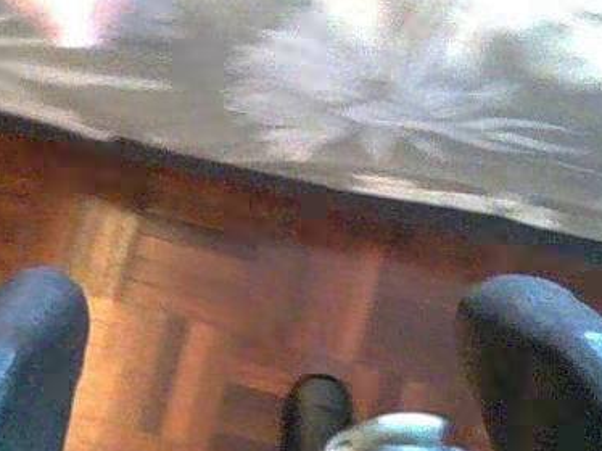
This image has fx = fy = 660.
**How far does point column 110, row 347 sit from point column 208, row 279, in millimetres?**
126 millimetres

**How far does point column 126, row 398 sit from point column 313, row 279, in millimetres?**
230 millimetres

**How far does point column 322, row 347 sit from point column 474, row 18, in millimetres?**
428 millimetres

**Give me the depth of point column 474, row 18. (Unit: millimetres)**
298 millimetres

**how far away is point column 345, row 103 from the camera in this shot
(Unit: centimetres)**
35.9 centimetres

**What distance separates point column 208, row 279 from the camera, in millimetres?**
671 millimetres

